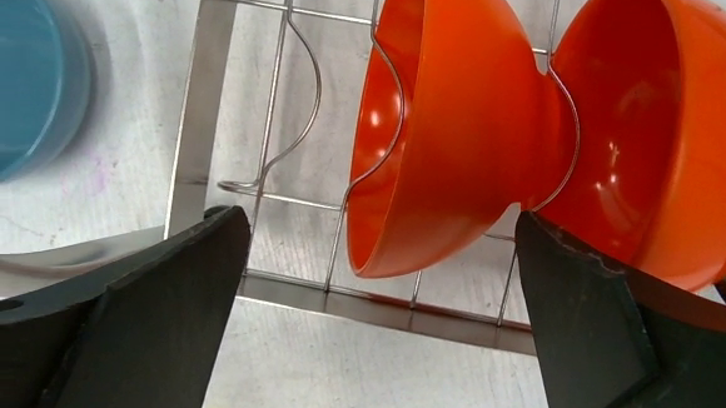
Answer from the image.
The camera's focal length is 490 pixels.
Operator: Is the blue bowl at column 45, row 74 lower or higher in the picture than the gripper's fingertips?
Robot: higher
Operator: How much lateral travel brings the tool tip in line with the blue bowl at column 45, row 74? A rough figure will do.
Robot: 191mm to the left
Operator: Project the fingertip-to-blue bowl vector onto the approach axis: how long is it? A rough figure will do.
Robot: approx. 127mm
